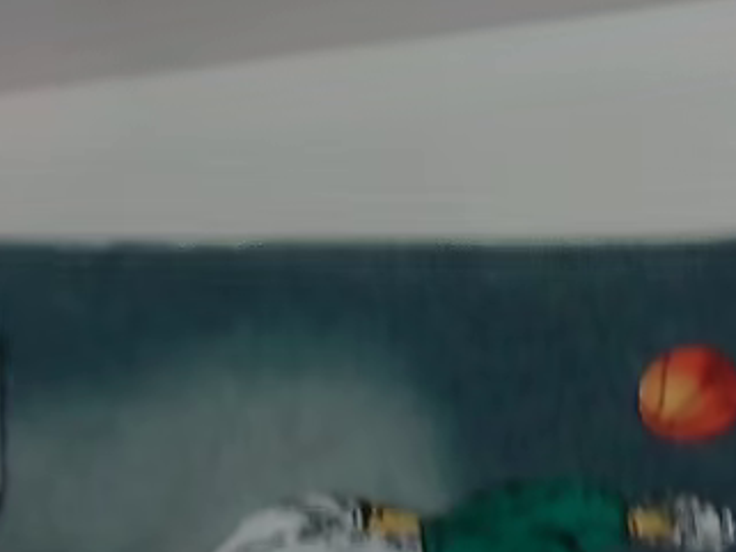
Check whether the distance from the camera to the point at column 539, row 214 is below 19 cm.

No

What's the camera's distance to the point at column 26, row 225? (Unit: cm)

Around 46.9 cm

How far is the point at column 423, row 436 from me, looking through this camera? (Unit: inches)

Around 14.2 in

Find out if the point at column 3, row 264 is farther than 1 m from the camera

No

